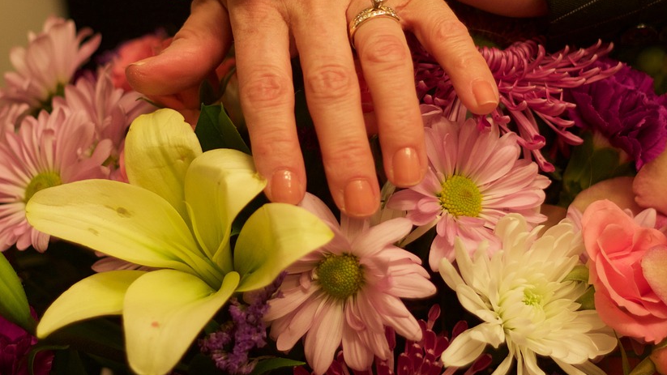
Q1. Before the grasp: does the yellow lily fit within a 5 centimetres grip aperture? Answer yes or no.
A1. No.

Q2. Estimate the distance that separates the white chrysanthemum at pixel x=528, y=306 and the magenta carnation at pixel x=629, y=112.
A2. 10 centimetres.

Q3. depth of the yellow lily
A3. 41 centimetres.

